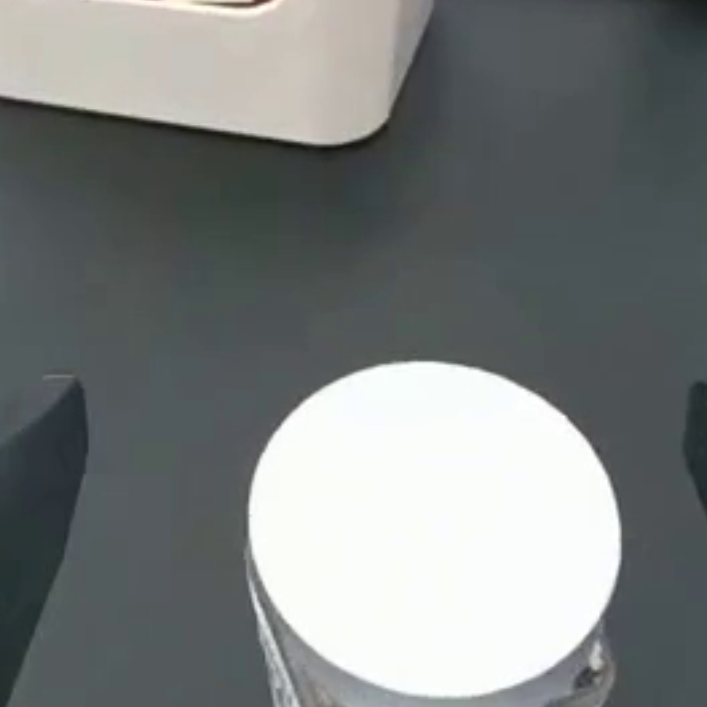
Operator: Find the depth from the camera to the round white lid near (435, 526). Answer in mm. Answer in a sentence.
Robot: The camera sees the round white lid near (435, 526) at a depth of 104 millimeters.
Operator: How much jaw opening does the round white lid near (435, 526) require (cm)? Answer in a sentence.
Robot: A gripper closing on the round white lid near (435, 526) needs an opening of about 4.3 centimeters.
